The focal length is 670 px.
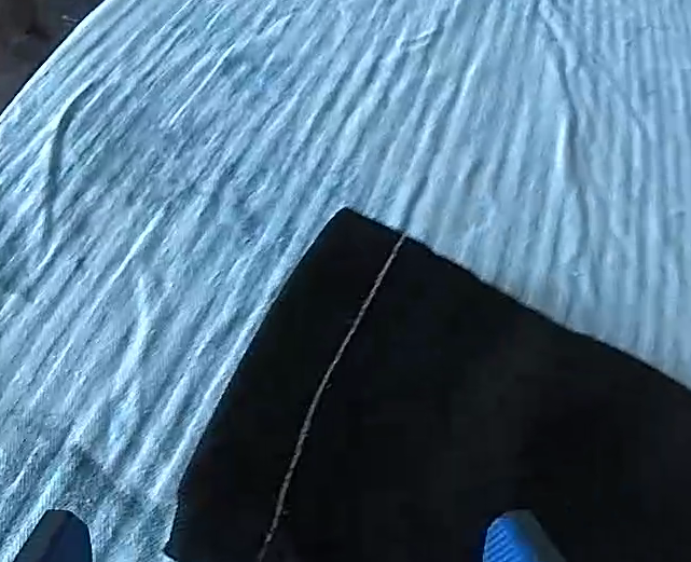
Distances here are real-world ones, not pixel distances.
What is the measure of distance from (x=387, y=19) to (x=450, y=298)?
0.539ft

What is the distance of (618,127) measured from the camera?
0.885 feet

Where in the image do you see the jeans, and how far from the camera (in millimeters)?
[507,424], 165 millimeters

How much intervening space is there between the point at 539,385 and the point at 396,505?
0.06 meters

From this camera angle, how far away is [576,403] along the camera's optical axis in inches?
6.85

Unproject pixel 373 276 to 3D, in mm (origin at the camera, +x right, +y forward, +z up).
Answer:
(8, 179, 1)

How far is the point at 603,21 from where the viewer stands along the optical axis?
1.069ft

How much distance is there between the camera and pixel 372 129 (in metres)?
0.24

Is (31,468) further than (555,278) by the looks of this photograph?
No

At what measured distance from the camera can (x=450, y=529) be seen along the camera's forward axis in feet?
0.48

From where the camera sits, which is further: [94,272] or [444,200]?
[444,200]

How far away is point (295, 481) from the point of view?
0.14m

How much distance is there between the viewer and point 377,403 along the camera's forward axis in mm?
159

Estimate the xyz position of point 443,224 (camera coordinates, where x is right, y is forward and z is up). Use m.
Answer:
(0.033, 0.221, 0.019)

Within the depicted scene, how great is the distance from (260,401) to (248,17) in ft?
0.62

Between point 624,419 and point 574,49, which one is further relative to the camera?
point 574,49

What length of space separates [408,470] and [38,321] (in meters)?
0.11

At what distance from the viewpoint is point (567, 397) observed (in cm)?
17.4

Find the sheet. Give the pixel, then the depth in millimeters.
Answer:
[399,46], 277 millimeters
